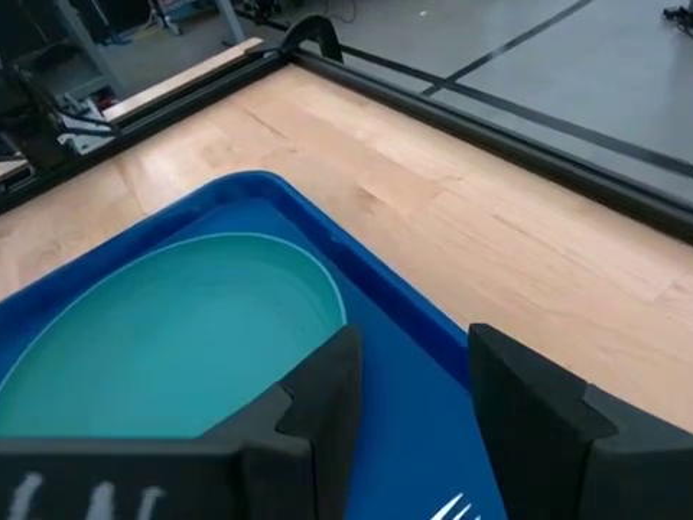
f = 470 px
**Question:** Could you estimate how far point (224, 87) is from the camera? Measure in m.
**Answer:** 0.698 m, roughly.

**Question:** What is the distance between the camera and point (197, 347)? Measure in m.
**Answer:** Around 0.366 m.

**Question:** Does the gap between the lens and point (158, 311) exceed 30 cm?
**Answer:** yes

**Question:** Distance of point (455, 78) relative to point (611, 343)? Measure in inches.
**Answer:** Somewhere around 91.5 in.

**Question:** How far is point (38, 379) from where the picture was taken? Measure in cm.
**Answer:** It's roughly 35.2 cm from the lens.

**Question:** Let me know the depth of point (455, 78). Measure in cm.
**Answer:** Estimated at 235.1 cm.

